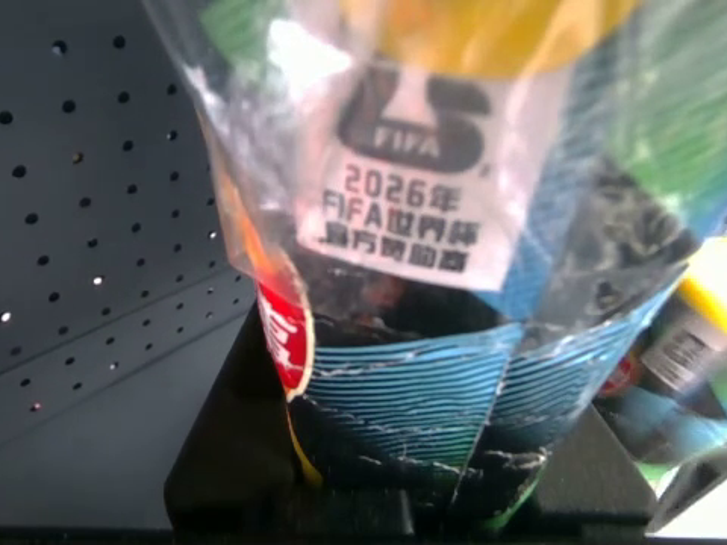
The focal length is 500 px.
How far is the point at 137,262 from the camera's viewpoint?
283mm

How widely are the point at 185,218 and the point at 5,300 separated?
104 millimetres

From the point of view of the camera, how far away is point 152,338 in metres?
0.327

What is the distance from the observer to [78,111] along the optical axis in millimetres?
212

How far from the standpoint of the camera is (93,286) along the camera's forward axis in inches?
10.53

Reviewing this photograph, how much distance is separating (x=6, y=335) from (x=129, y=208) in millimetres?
89

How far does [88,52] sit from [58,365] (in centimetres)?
17.5

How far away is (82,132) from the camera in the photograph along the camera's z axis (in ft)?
0.717

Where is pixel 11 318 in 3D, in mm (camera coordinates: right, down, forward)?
(-177, 23, 238)

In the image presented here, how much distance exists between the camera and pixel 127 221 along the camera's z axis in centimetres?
26.4

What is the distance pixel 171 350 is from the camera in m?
0.348

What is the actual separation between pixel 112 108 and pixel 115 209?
54 millimetres

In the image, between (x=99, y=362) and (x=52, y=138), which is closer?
(x=52, y=138)

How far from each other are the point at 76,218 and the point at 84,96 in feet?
0.200

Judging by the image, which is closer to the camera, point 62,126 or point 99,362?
point 62,126

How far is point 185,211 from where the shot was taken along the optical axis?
0.292 m

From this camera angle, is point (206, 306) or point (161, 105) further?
point (206, 306)

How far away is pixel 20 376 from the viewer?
25.9 cm

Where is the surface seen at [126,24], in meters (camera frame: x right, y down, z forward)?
(-0.103, -0.108, 0.211)

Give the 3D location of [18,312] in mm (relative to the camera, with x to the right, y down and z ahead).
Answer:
(-174, 20, 239)

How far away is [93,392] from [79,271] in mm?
97
